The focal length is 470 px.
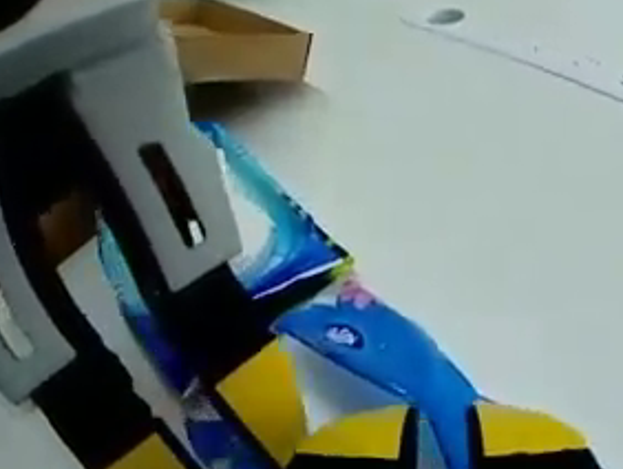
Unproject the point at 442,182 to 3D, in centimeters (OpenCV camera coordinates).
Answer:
(7.9, -3.1, 27.0)

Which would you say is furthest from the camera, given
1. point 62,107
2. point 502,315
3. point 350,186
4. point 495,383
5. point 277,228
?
point 350,186

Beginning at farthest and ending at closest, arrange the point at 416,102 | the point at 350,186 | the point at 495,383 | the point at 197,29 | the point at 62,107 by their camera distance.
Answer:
1. the point at 197,29
2. the point at 416,102
3. the point at 350,186
4. the point at 495,383
5. the point at 62,107

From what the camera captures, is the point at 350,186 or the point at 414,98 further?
the point at 414,98

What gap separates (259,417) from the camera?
0.348ft

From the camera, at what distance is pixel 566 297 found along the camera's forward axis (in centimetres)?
19.3

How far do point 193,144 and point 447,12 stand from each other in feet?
1.40

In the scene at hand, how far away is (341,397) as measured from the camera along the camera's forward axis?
200mm

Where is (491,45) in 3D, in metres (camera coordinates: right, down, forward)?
(0.154, -0.170, 0.366)

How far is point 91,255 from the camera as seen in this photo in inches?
13.20

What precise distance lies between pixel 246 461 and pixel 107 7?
108 mm

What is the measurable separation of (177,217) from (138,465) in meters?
0.06

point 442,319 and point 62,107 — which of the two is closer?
point 62,107

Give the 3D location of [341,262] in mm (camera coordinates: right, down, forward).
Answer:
(14, 13, 216)

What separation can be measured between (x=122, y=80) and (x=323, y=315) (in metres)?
0.11

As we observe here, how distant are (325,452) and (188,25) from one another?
1.962ft

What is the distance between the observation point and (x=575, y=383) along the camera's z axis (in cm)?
16.6

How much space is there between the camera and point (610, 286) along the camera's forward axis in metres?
0.19

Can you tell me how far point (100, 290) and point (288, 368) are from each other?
0.24 metres

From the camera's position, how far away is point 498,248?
22.5 cm

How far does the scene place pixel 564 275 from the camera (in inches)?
7.90

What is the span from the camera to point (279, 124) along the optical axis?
37.0 cm

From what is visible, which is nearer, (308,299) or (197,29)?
(308,299)
